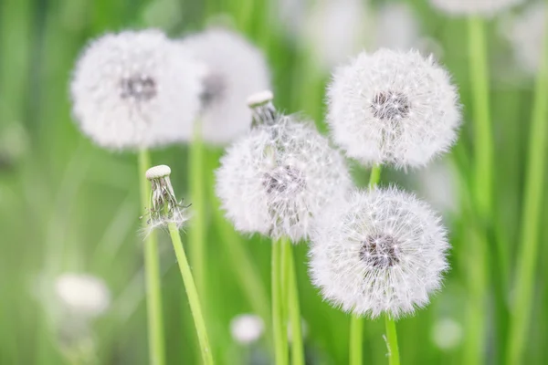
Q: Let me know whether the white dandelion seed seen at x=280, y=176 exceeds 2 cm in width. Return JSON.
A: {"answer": true}
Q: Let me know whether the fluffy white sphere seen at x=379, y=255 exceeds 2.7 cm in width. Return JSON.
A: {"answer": true}
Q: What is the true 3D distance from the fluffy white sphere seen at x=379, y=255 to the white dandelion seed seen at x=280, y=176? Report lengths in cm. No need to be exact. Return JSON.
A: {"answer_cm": 4}
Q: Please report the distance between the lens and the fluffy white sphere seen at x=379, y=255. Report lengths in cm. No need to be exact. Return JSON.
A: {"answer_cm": 32}
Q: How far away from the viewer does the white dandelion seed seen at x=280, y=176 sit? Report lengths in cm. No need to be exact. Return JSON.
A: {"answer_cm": 34}
